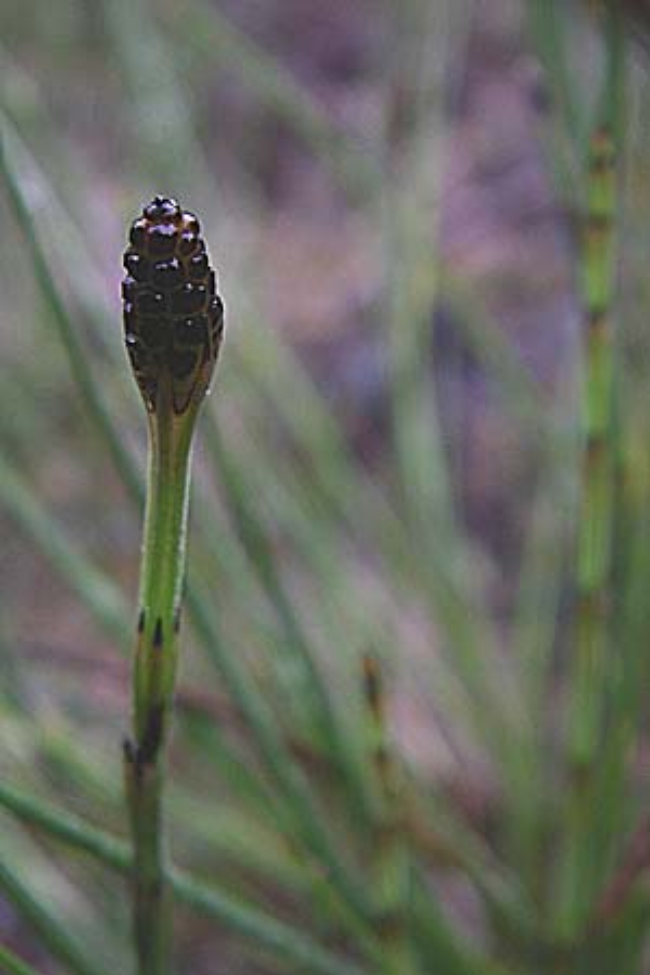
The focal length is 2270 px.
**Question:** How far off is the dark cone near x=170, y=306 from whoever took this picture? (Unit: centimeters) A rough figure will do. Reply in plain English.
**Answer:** 14 centimeters, roughly.

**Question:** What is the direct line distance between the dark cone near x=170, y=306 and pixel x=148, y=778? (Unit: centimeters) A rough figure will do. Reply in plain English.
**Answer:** The distance is about 4 centimeters.

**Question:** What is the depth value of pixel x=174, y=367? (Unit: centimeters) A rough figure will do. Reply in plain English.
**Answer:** I'd say 14 centimeters.

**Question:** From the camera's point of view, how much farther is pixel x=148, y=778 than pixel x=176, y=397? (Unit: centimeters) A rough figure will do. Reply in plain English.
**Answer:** That's about 2 centimeters.

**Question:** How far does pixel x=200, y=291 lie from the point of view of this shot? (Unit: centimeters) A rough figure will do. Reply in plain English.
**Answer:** That's 14 centimeters.

